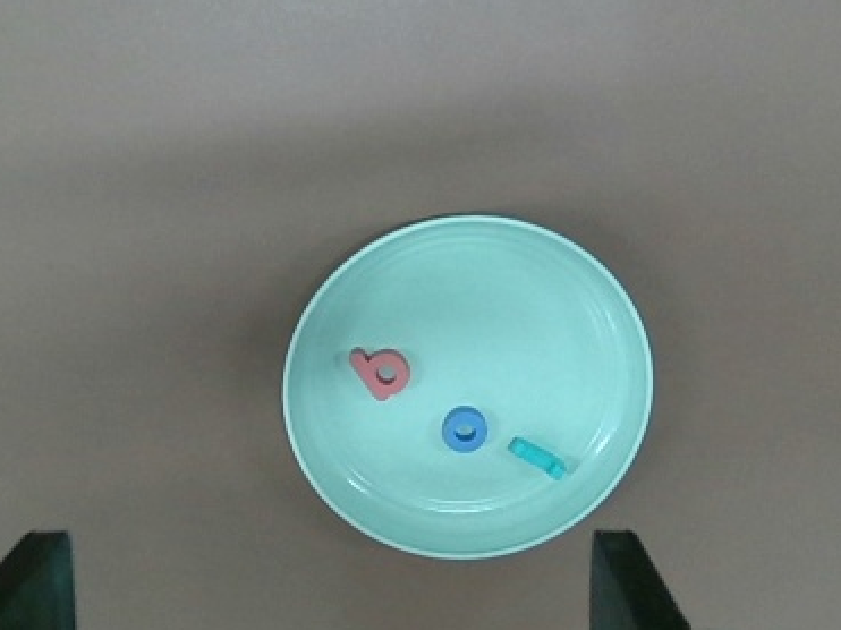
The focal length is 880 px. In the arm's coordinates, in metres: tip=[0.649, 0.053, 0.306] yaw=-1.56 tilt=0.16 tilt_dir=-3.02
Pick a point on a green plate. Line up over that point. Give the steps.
Green plate: at (511, 327)
Going straight down, the gripper lands at: (359, 191)
Offset right in the image ≈ 0.081 m
Offset up in the image ≈ -0.076 m
Image right, in the arm's axes = (cos(yaw), sin(yaw)) = (cos(-1.56), sin(-1.56)) = (0.011, -1.000)
Image up, in the arm's axes = (-sin(yaw), cos(yaw)) = (1.000, 0.011)
Move = offset right × image right + offset up × image up = 0.081 × (0.011, -1.000) + (-0.076) × (1.000, 0.011) = (-0.075, -0.082) m
Goal = tip + move = (0.649, 0.053) + (-0.075, -0.082) = (0.574, -0.029) m
Distance to move = √((-0.075)² + (-0.082)²) = 0.111 m
Lined up before the move (within 0.02 m)? 0.111 ≥ 0.02, so no
